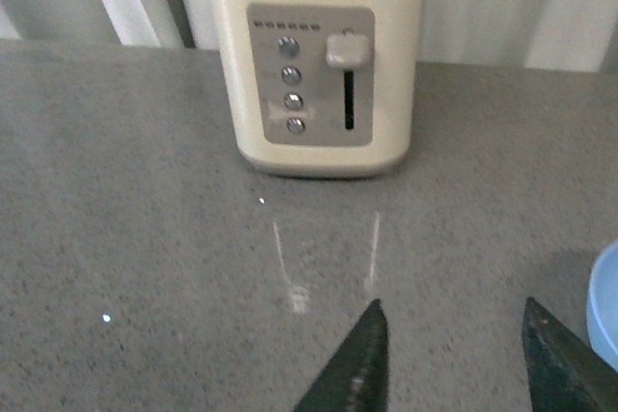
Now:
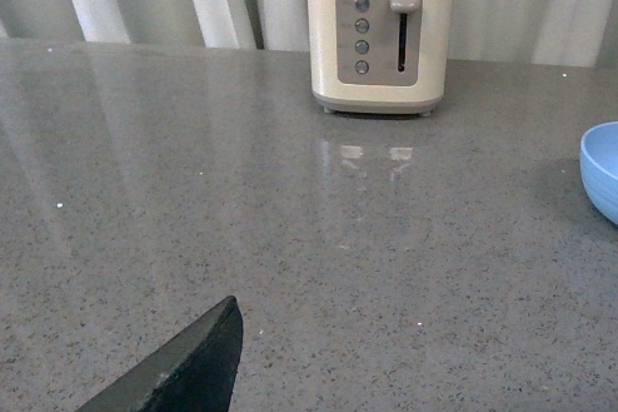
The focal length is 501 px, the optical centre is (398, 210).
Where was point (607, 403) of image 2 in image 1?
out of view
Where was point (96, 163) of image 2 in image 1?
out of view
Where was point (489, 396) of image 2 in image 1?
out of view
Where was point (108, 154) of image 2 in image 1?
out of view
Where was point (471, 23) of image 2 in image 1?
[449, 21]
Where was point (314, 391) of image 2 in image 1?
out of view
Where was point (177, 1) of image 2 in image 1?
out of view
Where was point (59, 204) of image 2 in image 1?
out of view
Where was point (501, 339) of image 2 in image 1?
out of view
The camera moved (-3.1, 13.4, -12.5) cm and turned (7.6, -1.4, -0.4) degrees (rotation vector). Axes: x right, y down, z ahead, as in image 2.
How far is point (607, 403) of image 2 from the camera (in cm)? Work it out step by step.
In image 1: out of view, so can't triangulate
Depth ≈ 25.8 cm
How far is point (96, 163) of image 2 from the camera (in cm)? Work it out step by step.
In image 1: out of view, so can't triangulate
Depth ≈ 45.5 cm
